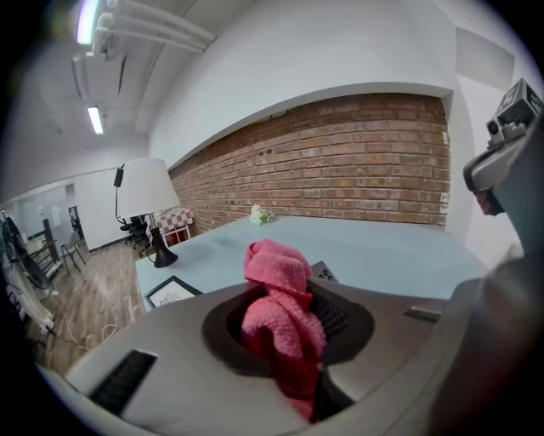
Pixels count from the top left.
Q: How far back from the lens is point (335, 238), in centimeters?
A: 47.9
Q: What's the spatial distance between point (371, 135) and point (274, 173), in centimeters?
A: 60.6
Q: how far is point (335, 238) from point (282, 181) in real life
In centimeters, please.
A: 49.2
Q: Find the distance between point (382, 227) and point (363, 171). In centimeters, please.
A: 29.2
